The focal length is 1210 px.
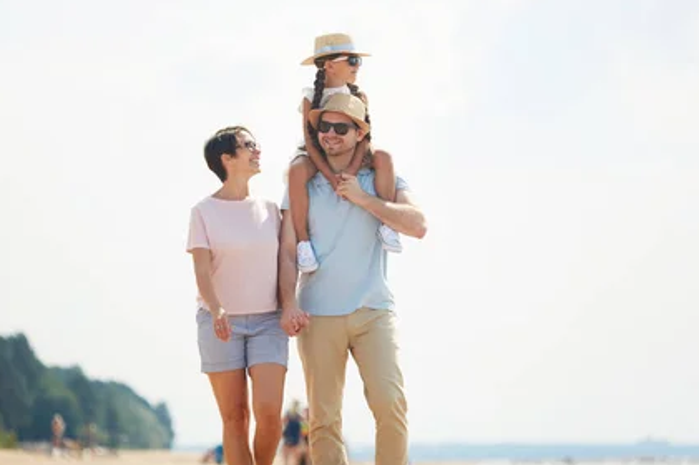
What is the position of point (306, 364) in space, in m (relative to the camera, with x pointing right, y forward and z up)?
(-0.23, 6.53, -0.71)

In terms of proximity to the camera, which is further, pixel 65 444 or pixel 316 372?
pixel 65 444

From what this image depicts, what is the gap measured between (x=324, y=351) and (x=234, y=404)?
0.72 meters

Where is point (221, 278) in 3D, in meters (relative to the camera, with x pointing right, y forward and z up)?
(-0.71, 6.78, -0.26)

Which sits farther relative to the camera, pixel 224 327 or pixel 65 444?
pixel 65 444

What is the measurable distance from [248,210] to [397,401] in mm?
1391

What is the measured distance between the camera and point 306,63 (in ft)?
22.5

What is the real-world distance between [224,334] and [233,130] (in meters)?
1.24

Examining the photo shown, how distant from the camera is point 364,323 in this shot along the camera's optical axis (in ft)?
21.0

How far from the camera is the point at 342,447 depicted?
654 centimetres

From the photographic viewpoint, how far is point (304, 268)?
6493 mm

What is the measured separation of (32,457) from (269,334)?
26.5 metres

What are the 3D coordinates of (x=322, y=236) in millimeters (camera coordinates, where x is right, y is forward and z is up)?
(-144, 6572, -23)

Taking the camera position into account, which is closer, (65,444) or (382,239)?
(382,239)

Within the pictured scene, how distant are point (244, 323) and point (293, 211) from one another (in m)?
0.68

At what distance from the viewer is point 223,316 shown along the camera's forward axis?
6568 mm

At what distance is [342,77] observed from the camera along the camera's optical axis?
6.77 metres

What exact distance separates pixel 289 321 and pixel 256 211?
0.77 metres

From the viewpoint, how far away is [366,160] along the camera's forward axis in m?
6.70

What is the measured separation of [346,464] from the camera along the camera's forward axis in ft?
21.2

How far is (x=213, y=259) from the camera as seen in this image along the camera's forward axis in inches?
269
